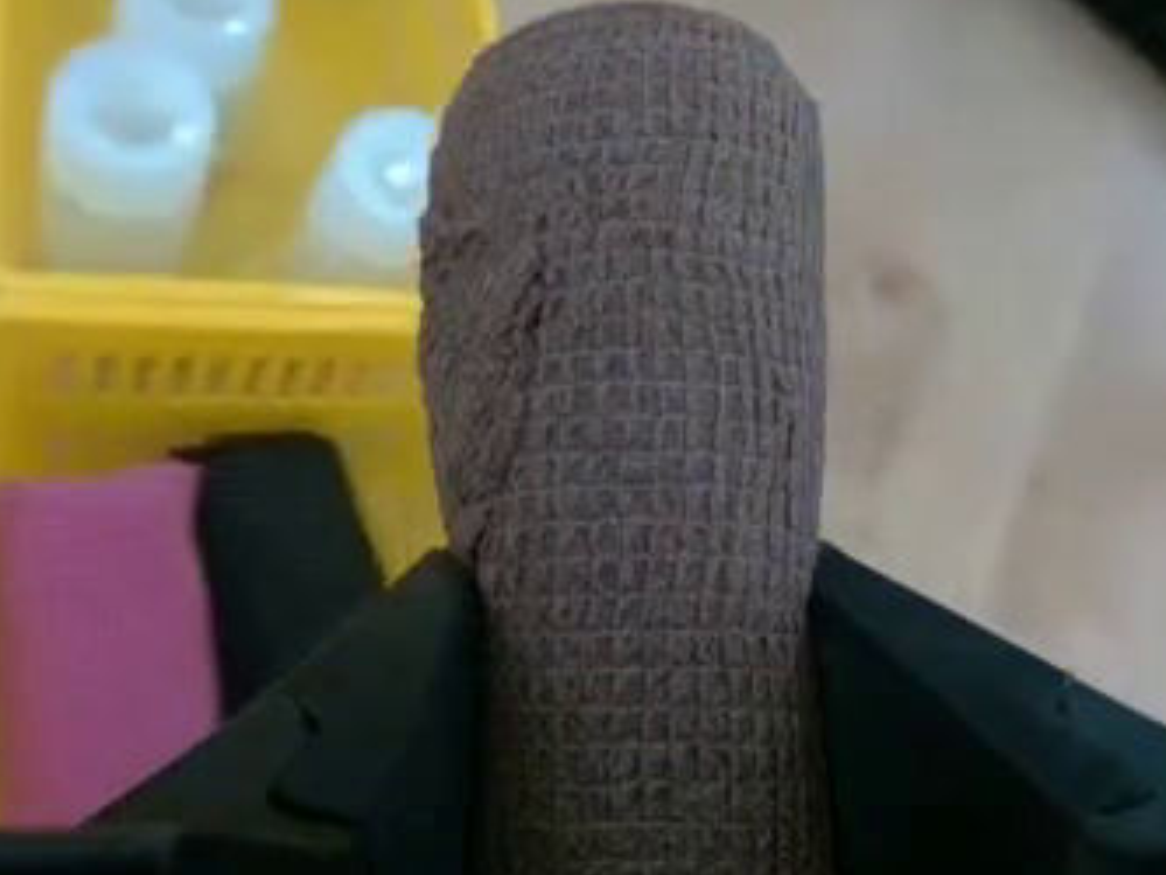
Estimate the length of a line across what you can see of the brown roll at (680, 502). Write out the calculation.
Actual size ≈ 3.2 cm
Edges: (447, 510), (818, 498)
Apparent size = √((818 − 447)² + (510 − 498)²) = 371 px
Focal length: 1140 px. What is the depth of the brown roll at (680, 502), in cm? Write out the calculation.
Distance from the camera = focal length × actual size ÷ apparent size = 1140 × 3.2 ÷ 371 = 9.8 cm
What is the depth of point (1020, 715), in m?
0.07
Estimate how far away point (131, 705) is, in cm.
17.9
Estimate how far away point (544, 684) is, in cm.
8.9
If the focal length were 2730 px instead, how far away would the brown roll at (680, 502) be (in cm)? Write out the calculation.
Distance from the camera = focal length × actual size ÷ apparent size = 2730 × 3.2 ÷ 371 = 23.5 cm
